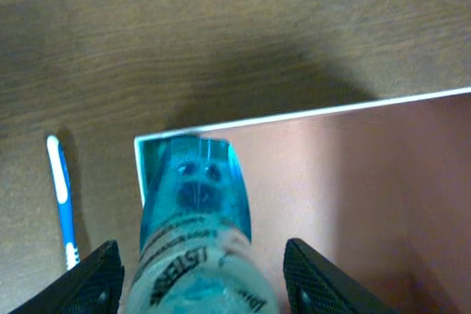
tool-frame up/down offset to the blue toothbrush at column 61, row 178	4.1 cm down
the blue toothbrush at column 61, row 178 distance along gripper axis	11.3 cm
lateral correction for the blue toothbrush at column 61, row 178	Left
